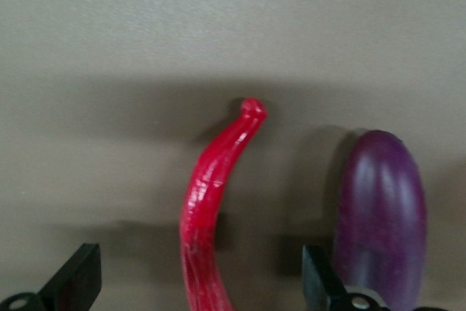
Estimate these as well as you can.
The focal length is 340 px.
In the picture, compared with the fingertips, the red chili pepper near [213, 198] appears higher.
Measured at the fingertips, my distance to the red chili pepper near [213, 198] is 28 millimetres.
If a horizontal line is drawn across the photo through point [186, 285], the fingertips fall above it.
